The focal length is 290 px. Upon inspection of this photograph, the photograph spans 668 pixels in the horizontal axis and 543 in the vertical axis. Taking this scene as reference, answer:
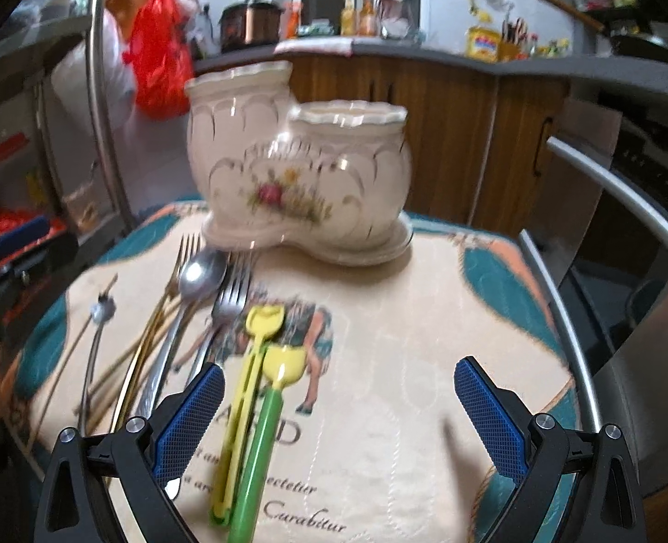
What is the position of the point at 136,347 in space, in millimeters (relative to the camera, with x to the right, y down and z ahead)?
(-139, 52, 160)

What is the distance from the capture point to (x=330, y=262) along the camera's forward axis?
23.1cm

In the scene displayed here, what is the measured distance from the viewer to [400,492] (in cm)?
9.8

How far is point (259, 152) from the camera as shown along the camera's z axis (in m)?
0.174

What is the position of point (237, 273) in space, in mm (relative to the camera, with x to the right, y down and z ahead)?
(-75, 1, 213)

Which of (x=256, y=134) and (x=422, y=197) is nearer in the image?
(x=256, y=134)

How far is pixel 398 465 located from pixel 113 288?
0.265 metres

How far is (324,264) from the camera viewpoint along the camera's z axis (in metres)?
0.229

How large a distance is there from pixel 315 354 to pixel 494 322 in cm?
12.7

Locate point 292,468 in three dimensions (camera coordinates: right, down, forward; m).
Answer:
(-0.020, 0.092, 0.109)

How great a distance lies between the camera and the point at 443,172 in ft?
3.215

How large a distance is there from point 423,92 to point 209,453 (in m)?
1.064

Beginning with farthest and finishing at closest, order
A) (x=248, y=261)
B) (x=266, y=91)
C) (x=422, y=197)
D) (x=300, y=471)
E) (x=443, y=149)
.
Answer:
(x=422, y=197), (x=443, y=149), (x=248, y=261), (x=266, y=91), (x=300, y=471)

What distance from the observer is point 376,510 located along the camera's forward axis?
9.1 cm

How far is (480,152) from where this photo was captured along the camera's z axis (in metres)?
0.888

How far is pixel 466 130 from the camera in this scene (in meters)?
0.852

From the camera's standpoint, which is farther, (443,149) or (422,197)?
(422,197)

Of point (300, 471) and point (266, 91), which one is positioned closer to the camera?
point (300, 471)

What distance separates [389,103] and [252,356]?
98.5cm

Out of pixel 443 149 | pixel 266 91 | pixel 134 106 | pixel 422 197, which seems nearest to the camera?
pixel 266 91

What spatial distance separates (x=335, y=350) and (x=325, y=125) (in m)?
0.134

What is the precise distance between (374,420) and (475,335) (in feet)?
0.296

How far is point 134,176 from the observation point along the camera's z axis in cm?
79.2
